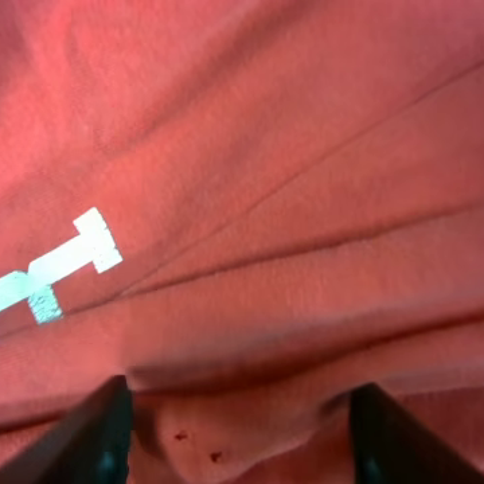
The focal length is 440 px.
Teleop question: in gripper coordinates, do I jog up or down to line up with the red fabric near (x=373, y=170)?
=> up
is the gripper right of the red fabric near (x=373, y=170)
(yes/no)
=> no
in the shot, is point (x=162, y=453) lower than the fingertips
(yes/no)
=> yes
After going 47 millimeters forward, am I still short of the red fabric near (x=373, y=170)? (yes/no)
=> no
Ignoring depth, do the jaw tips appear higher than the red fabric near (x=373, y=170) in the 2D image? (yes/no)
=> no
